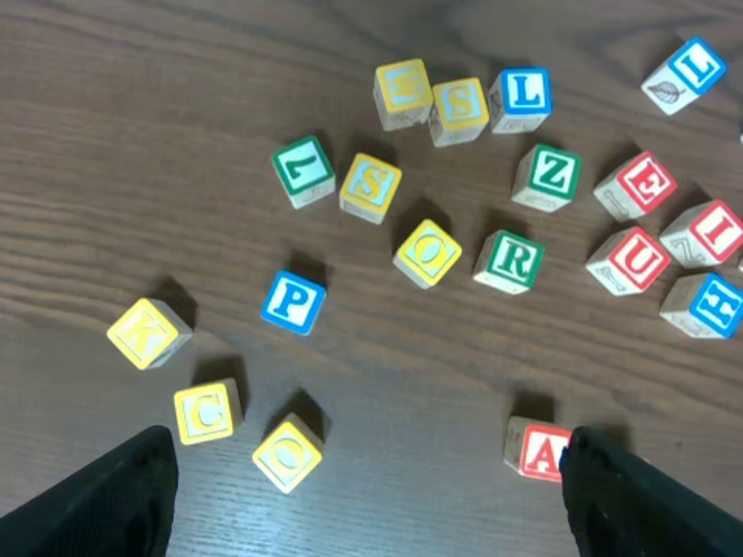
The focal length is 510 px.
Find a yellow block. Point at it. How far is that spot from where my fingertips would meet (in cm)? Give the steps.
Where the fingertips would meet: pixel (360, 456), depth: about 9.5 cm
Yellow block: pixel (288, 454), depth: about 28.4 cm
Forward = object depth - fingertip depth = 28.4 - 9.5 = 18.9 cm
Right of the fingertips: about -4.3 cm
Down from the fingertips: about 6.5 cm
Distance = sqrt(forward^2 + right^2 + down^2) = sqrt(18.9^2 + (-4.3)^2 + 6.5^2) = 20.4 cm
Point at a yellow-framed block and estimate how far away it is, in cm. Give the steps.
Location: (205, 403)
Opposite edges: (202, 386), (214, 439)
Size in pixels = sqrt((214 - 202)^2 + (439 - 386)^2) = 54 px
True size: about 3.0 cm
Depth = focal length * true size / size in pixels = 510 * 3.0 / 54 = 28.3 cm
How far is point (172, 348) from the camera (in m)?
0.306
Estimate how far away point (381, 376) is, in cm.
32.1
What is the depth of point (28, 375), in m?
0.311
